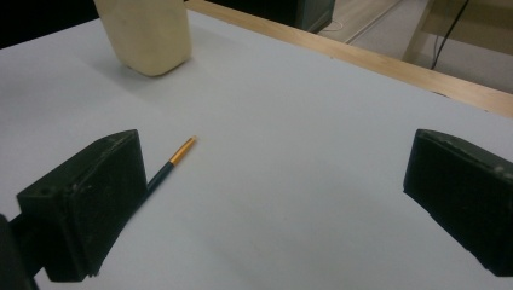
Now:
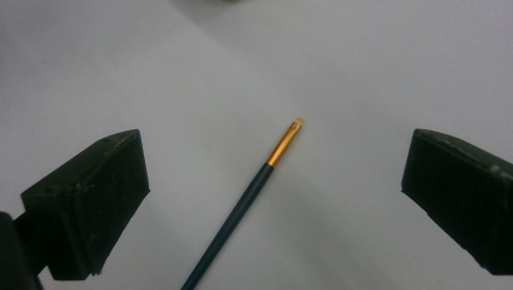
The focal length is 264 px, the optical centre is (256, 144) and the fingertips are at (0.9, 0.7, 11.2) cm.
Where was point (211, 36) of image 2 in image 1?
[140, 98]
